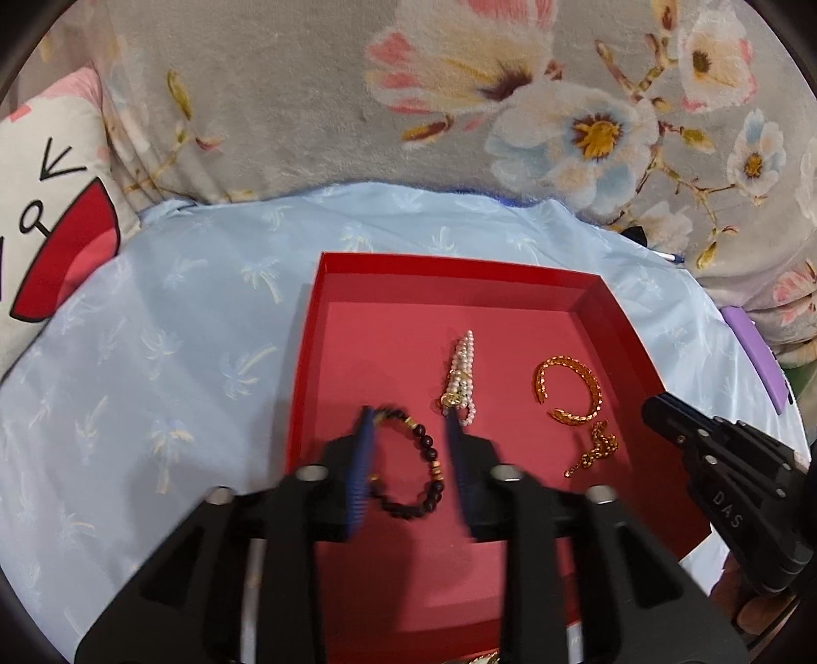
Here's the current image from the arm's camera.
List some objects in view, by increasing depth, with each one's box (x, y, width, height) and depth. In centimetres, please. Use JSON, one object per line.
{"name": "black beaded bracelet", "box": [369, 407, 75, 113], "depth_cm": 15.7}
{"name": "pearl bracelet", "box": [440, 330, 36, 96], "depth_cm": 19.7}
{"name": "gold bangle", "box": [535, 355, 67, 70], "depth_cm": 20.0}
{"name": "red box", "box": [287, 254, 422, 410], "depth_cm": 23.5}

